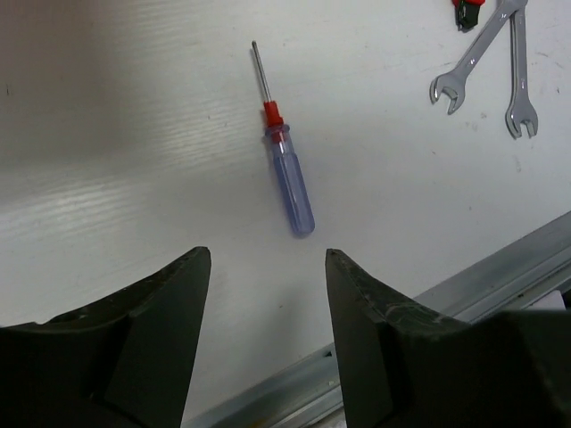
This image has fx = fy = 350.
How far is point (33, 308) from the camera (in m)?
0.175
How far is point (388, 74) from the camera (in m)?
0.261
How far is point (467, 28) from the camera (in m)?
0.289
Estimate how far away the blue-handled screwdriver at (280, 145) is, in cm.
22.3
